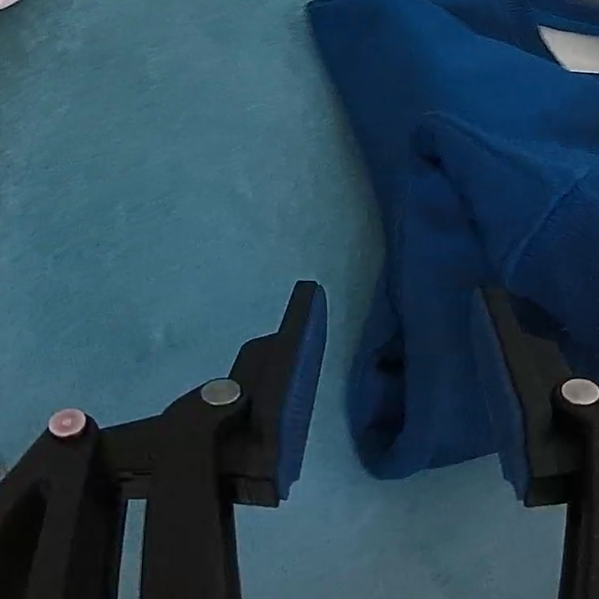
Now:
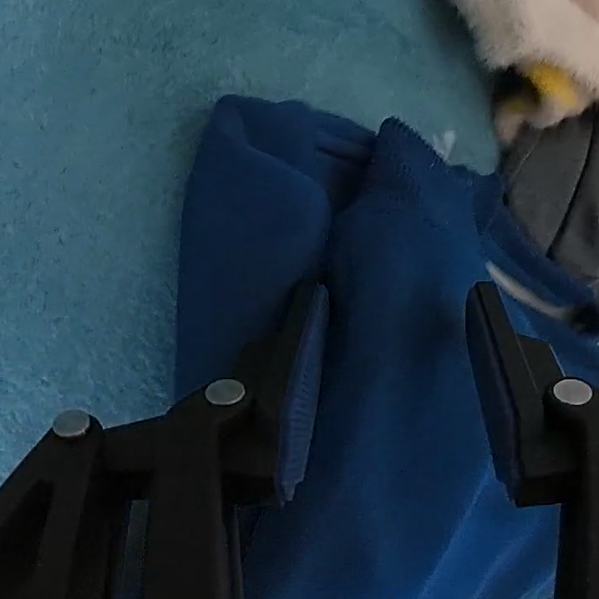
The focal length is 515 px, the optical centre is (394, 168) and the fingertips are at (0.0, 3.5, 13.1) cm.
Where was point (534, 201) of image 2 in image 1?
out of view
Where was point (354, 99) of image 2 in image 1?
out of view
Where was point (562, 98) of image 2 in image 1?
out of view
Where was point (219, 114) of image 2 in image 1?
[314, 10]
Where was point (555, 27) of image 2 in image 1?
out of view
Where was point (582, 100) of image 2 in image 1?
out of view
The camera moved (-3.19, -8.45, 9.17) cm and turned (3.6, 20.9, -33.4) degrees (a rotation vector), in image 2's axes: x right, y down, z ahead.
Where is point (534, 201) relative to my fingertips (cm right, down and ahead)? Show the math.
Same point in image 1: out of view, so can't triangulate
Depth ≈ 28.3 cm
Right of the camera ≈ 7.9 cm
Down from the camera ≈ 1.9 cm
Offset = (right, down, depth) - fingertips = (7.9, 1.9, 28.3) - (0.0, 3.5, 13.1) = (7.9, -1.6, 15.2) cm
Would closing now pinch that exact spot? no
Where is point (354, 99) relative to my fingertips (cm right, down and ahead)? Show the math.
Same point in image 1: out of view, so can't triangulate
Depth ≈ 19.7 cm
Right of the camera = (x - centre x) · depth / focal length = (354 - 394) · 19.7 / 515 = -1.5 cm
Down from the camera = (y - centre y) · depth / focal length = (99 - 168) · 19.7 / 515 = -2.6 cm
Offset = (right, down, depth) - fingertips = (-1.5, -2.6, 19.7) - (0.0, 3.5, 13.1) = (-1.5, -6.1, 6.6) cm
Would closing now pinch that exact spot? no
